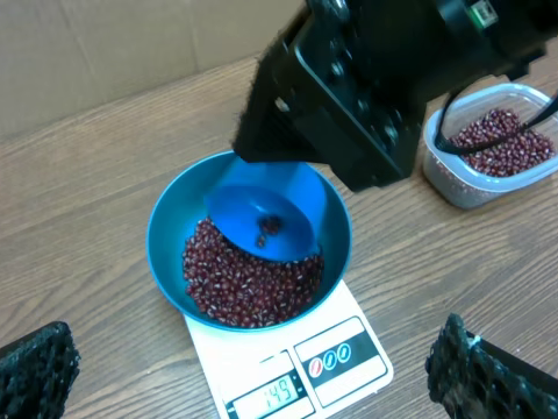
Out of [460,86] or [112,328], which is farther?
[112,328]

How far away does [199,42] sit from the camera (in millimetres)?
539

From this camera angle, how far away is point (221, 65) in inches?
23.02

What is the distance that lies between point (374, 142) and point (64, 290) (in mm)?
374

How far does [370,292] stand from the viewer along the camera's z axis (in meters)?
0.391

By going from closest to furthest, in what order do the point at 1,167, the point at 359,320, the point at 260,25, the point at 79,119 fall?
the point at 359,320, the point at 1,167, the point at 79,119, the point at 260,25

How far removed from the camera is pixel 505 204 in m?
0.453

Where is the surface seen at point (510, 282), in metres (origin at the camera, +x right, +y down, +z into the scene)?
(0.240, 0.075, 0.400)

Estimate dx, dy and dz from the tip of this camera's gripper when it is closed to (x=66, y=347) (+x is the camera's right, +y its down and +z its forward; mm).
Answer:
(-47, 0, -5)

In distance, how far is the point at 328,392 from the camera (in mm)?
324

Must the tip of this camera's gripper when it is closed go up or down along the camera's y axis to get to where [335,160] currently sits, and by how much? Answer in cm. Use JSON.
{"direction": "up", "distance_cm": 5.3}

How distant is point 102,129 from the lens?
509 mm

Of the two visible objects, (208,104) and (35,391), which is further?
(208,104)

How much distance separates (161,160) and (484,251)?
0.395m

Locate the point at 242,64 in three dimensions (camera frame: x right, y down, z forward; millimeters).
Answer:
(-58, -226, 587)

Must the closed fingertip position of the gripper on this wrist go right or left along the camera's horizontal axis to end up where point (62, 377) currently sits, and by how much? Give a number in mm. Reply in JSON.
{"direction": "left", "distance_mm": 46}

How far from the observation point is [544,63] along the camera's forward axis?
1.954ft

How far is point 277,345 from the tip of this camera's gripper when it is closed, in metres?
0.259

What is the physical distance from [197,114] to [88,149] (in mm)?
152

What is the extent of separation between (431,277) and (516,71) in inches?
11.76

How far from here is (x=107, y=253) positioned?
407 millimetres

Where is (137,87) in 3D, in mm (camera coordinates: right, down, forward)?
(-208, -179, 544)

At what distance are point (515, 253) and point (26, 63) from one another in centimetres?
61.2

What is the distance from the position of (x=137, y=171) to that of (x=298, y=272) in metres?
0.256

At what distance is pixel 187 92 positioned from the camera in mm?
550

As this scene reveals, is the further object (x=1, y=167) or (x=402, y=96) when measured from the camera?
(x=1, y=167)

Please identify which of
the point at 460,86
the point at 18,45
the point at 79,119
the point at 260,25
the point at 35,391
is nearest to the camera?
the point at 35,391
